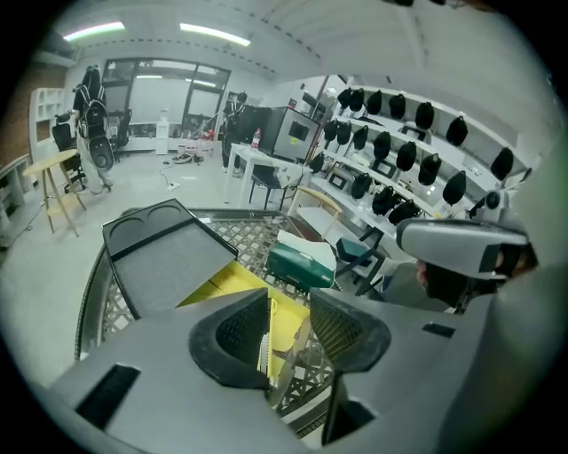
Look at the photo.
Operator: Where along the depth axis is the surface at (327,133), counting from the camera, in meters?
Robot: I'd estimate 1.27m.
Operator: How much distance separates the camera from the surface at (357,207), in meters?
Robot: Approximately 1.25m.
Operator: How far into the scene is the surface at (203,134), counting from the camera, in meters?
Robot: I'd estimate 2.97m.
